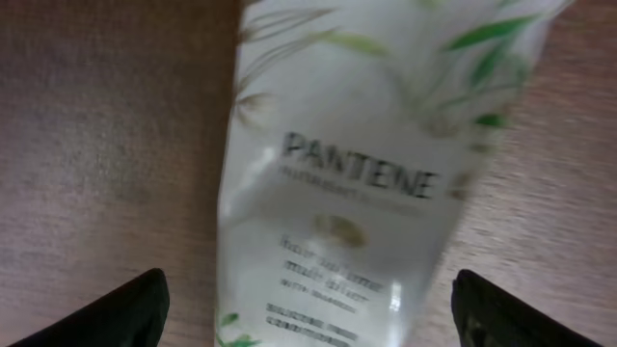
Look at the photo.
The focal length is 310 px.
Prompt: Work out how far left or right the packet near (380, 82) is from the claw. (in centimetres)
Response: 1.8 cm right.

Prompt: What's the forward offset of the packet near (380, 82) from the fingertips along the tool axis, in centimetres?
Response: 0.6 cm.

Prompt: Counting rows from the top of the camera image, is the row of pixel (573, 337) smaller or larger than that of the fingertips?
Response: Larger.

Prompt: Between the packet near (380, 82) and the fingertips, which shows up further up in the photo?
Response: The packet near (380, 82).

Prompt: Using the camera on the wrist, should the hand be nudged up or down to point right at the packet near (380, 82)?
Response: Up.

